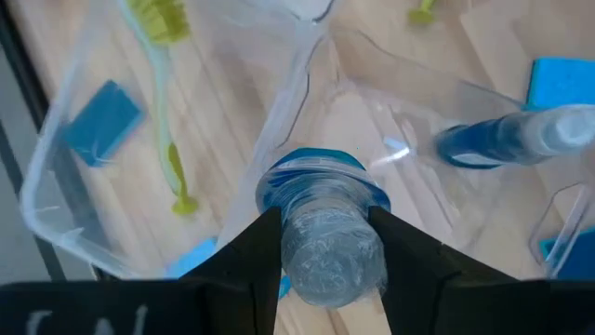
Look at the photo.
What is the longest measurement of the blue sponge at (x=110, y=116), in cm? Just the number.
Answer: 10.7
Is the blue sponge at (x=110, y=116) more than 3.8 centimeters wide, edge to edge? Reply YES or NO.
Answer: YES
